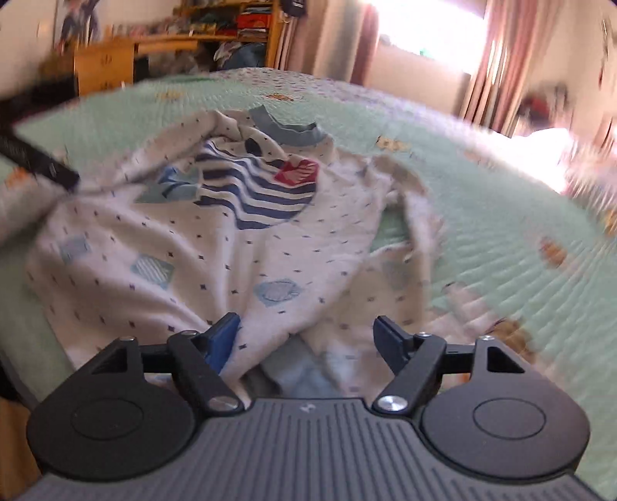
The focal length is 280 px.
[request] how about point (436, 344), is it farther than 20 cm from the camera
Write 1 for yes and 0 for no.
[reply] 0
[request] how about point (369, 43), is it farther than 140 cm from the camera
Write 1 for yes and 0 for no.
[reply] 1
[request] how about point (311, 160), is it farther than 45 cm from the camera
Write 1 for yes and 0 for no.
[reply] 0
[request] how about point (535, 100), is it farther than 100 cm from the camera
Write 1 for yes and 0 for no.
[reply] 1
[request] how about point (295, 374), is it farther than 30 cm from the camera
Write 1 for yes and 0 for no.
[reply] 0
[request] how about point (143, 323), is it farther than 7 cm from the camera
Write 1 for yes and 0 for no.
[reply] 1
